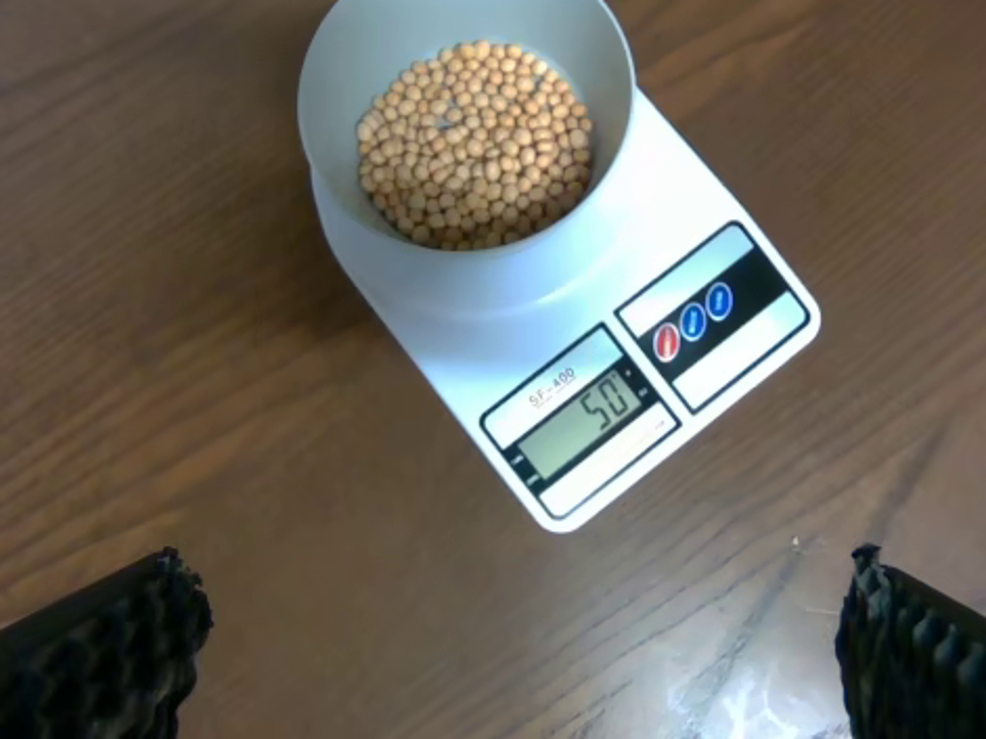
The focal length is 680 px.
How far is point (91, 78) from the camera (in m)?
0.34
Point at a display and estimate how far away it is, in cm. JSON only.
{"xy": [608, 402], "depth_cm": 28.6}
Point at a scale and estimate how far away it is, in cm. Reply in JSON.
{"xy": [589, 333], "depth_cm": 28.7}
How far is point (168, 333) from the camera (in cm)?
31.6
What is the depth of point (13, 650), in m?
0.07
